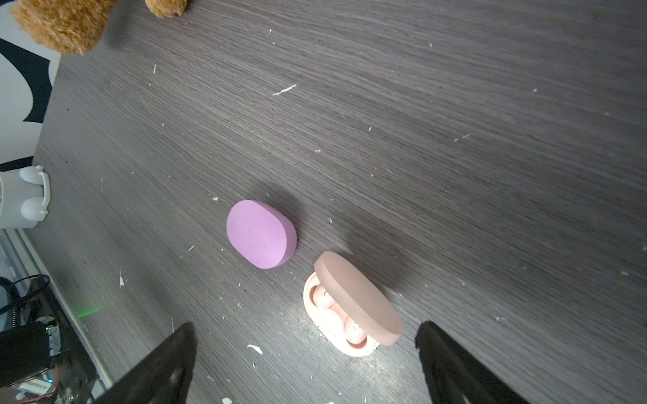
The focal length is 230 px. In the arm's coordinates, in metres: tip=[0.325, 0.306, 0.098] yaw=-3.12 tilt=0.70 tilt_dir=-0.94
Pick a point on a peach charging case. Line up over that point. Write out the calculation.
Peach charging case: at (360, 300)
Spot straight below the gripper: (354, 285)
Error right in the image ≈ 0.016 m
Error up in the image ≈ 0.006 m, ignoring height (the point only appears below the landing spot because of the viewpoint)
Image right, in the arm's axes = (cos(yaw), sin(yaw)) = (cos(-3.12), sin(-3.12)) = (-1.000, -0.022)
Image up, in the arm's axes = (-sin(yaw), cos(yaw)) = (0.022, -1.000)
Move = error right × image right + error up × image up = 0.016 × (-1.000, -0.022) + 0.006 × (0.022, -1.000) = (-0.016, -0.006) m
New position = tip + move = (0.325, 0.306) + (-0.016, -0.006) = (0.309, 0.300) m
Distance to move = √((-0.016)² + (-0.006)²) = 0.017 m
Lined up before the move (within 0.02 m)? 0.017 < 0.02, so yes
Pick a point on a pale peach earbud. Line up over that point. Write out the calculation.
Pale peach earbud: at (358, 337)
Spot straight below the gripper: (354, 285)
Error right in the image ≈ 0.007 m
Error up in the image ≈ -0.025 m
Image right, in the arm's axes = (cos(yaw), sin(yaw)) = (cos(-3.12), sin(-3.12)) = (-1.000, -0.022)
Image up, in the arm's axes = (-sin(yaw), cos(yaw)) = (0.022, -1.000)
Move = error right × image right + error up × image up = 0.007 × (-1.000, -0.022) + (-0.025) × (0.022, -1.000) = (-0.008, 0.025) m
New position = tip + move = (0.325, 0.306) + (-0.008, 0.025) = (0.317, 0.331) m
Distance to move = √((-0.008)² + 0.025²) = 0.026 m
Lined up before the move (within 0.02 m)? 0.026 ≥ 0.02, so no
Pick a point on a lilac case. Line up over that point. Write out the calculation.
Lilac case: at (261, 233)
Spot straight below the gripper: (354, 285)
Error right in the image ≈ -0.062 m
Error up in the image ≈ 0.037 m
Image right, in the arm's axes = (cos(yaw), sin(yaw)) = (cos(-3.12), sin(-3.12)) = (-1.000, -0.022)
Image up, in the arm's axes = (-sin(yaw), cos(yaw)) = (0.022, -1.000)
Move = error right × image right + error up × image up = -0.062 × (-1.000, -0.022) + 0.037 × (0.022, -1.000) = (0.063, -0.036) m
New position = tip + move = (0.325, 0.306) + (0.063, -0.036) = (0.388, 0.270) m
Distance to move = √(0.063² + (-0.036)²) = 0.073 m
Lined up before the move (within 0.02 m)? 0.073 ≥ 0.02, so no
